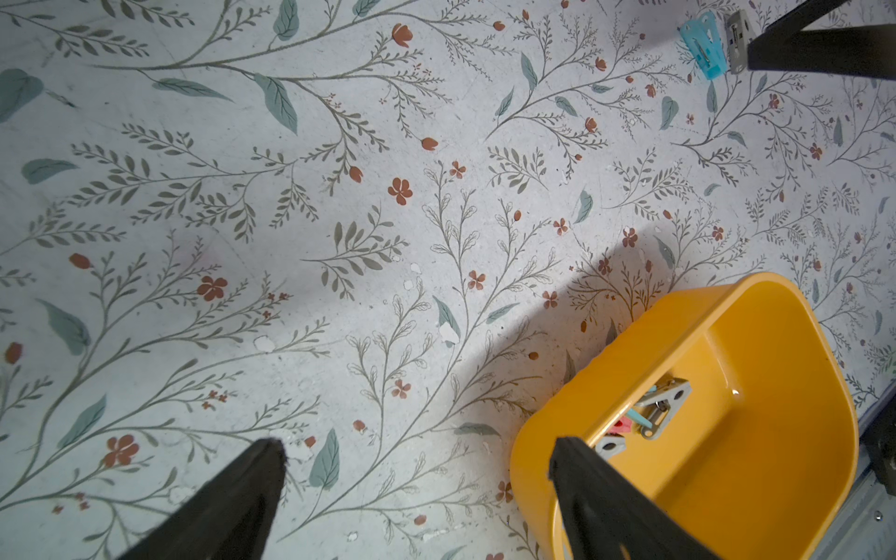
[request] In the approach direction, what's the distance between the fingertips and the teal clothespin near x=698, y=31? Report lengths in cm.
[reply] Approx. 29.3cm.
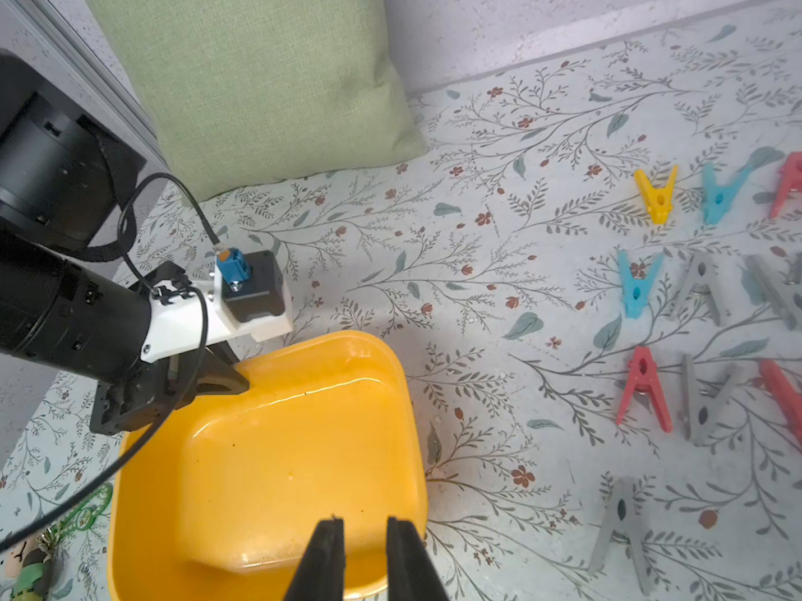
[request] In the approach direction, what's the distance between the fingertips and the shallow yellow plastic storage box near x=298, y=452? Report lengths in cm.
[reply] Approx. 19.7cm.
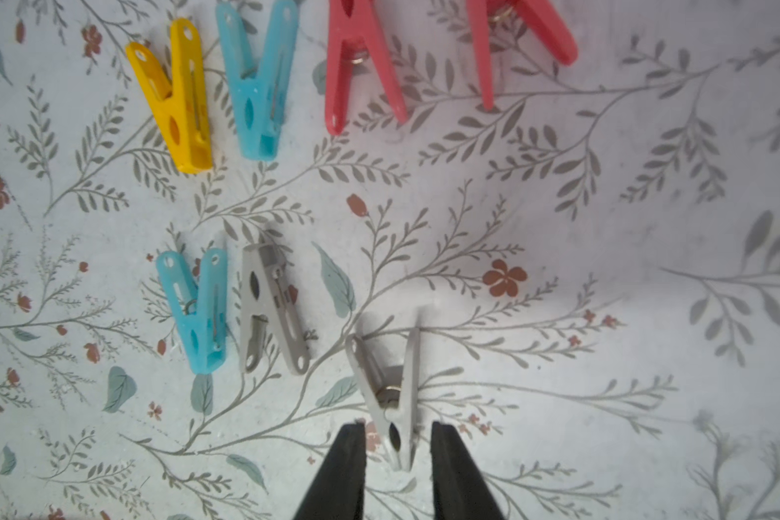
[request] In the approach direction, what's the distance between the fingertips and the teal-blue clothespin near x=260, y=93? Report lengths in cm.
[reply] Approx. 7.7cm.
